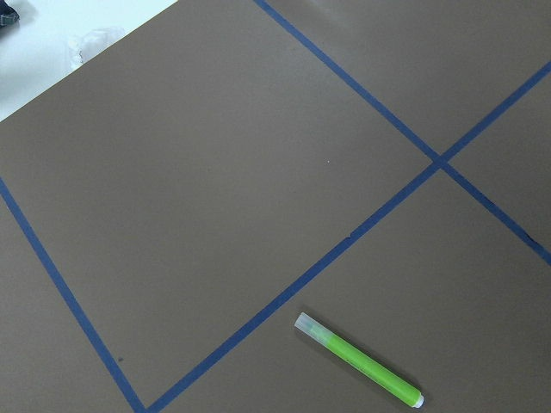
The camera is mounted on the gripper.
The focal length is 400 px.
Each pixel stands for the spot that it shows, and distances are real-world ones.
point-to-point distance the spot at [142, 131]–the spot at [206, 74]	11 cm
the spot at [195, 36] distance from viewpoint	53 cm
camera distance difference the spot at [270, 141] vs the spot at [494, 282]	7 cm
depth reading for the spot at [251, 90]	49 cm
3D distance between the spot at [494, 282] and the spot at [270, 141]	28 cm
